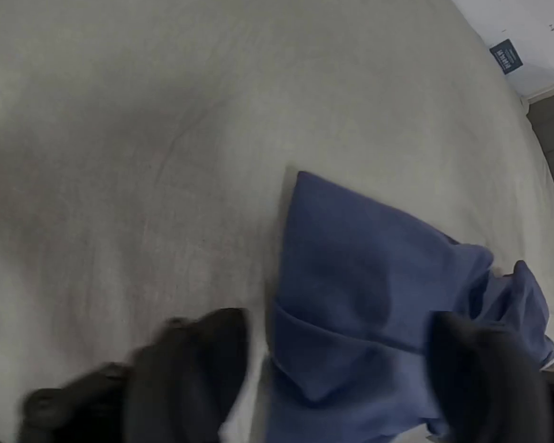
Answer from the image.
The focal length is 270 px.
[request] Depth of the point at (445, 181) from the viewer? Answer in cm. Tell me briefly.
[reply] I'd say 20.3 cm.
[request] Depth of the point at (546, 173) from the viewer? Answer in cm. Tell me briefly.
[reply] I'd say 64.6 cm.
[request] Depth of the point at (415, 34) from the viewer? Answer in cm. Tell me briefly.
[reply] I'd say 24.2 cm.
[request] Depth of the point at (446, 29) from the viewer? Answer in cm. Tell me briefly.
[reply] I'd say 33.9 cm.
[request] Depth of the point at (431, 108) from the viewer? Answer in cm. Tell me briefly.
[reply] I'd say 21.5 cm.
[request] Depth of the point at (494, 171) from the viewer? Answer in cm. Tell me briefly.
[reply] I'd say 29.2 cm.
